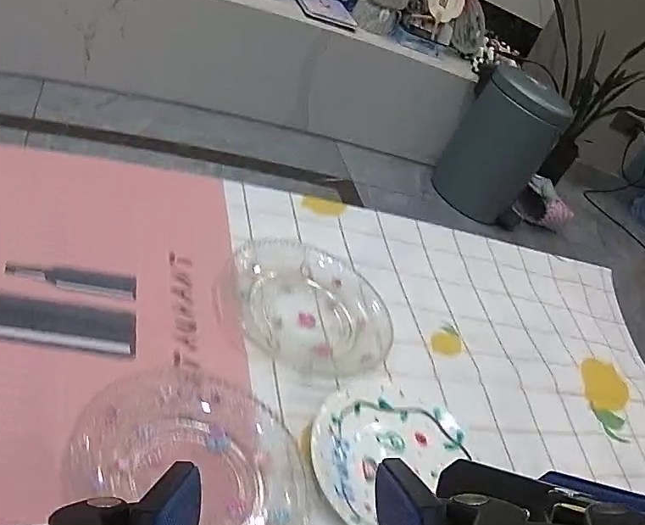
Q: How far from the camera would you say the surface at (407, 232) is in metres?
A: About 0.676 metres.
Q: The surface at (488, 382) and the surface at (497, 248): which of them is farther from the lens?
A: The surface at (497, 248).
Q: What distance separates the surface at (467, 60) from the camera in metres?
A: About 1.744 metres.
Q: Work out how far the surface at (315, 68) is from the camera's viewpoint. [metres]
A: About 1.549 metres.
Q: depth of the surface at (291, 450)
[metres]
A: About 0.404 metres.
Q: Find the real distance, not the image one, between the surface at (497, 248) and the surface at (118, 242). [metres]
A: About 0.441 metres.
